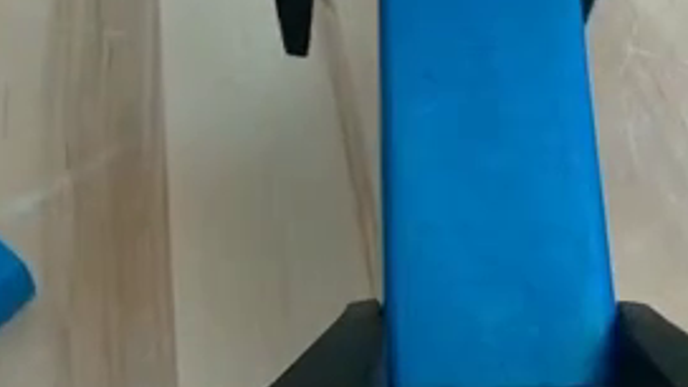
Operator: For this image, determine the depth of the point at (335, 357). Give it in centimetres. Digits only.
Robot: 8.8
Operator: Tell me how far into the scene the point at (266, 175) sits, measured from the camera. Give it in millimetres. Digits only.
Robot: 196
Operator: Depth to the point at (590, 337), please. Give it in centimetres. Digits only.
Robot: 9.8
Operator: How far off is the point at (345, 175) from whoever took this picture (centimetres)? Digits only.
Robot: 19.9
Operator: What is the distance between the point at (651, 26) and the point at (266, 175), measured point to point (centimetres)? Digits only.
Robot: 12.9
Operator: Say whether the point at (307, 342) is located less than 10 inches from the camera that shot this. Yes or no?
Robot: yes
